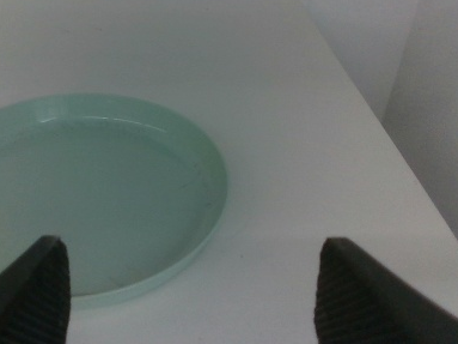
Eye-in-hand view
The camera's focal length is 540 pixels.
The side of the gripper that the pale mint green bowl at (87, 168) is on is the left.
In this image, the depth of the pale mint green bowl is roughly 14.2 in.
